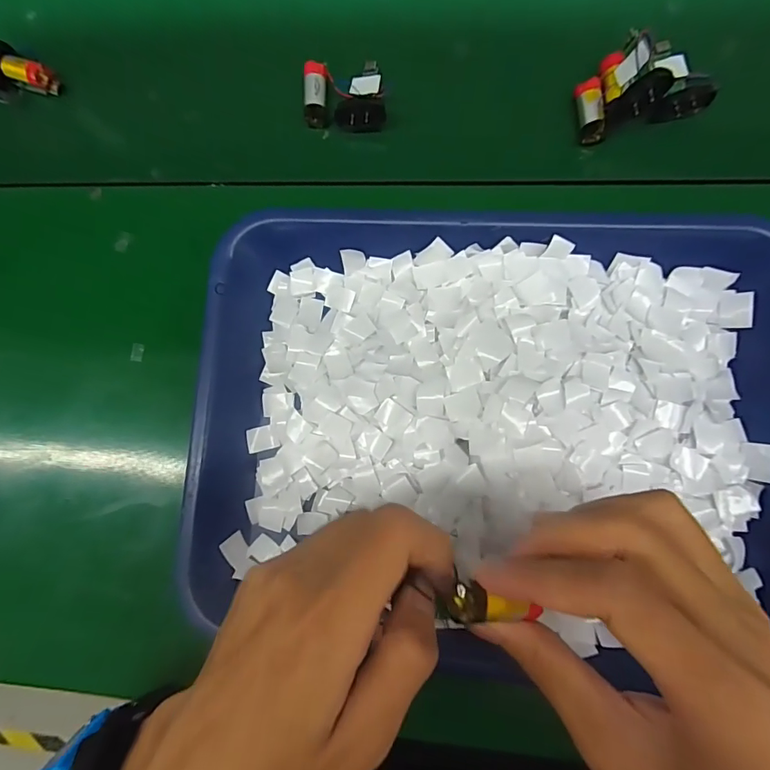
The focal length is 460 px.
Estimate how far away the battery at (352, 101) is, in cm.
30.7
